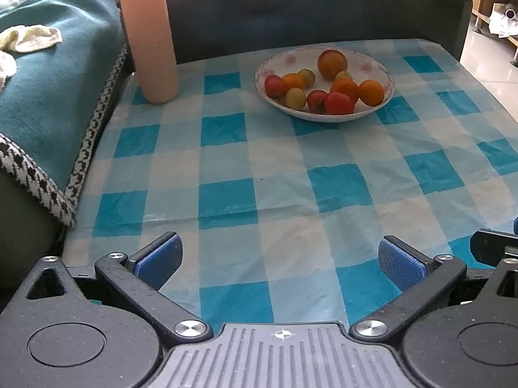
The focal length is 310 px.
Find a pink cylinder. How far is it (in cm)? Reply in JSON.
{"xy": [143, 2], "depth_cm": 30.1}
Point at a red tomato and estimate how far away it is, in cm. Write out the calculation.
Pixel: (336, 104)
Endpoints: (324, 103), (353, 103)
Size in pixels = 353 - 324 = 29 px
True size ≈ 3.3 cm
Distance = focal length × true size / size in pixels = 310 × 3.3 / 29 = 35.3 cm
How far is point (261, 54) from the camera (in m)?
0.488
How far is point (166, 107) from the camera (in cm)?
40.1
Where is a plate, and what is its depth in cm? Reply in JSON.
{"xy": [361, 67], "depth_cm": 42.1}
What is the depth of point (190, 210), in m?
0.282
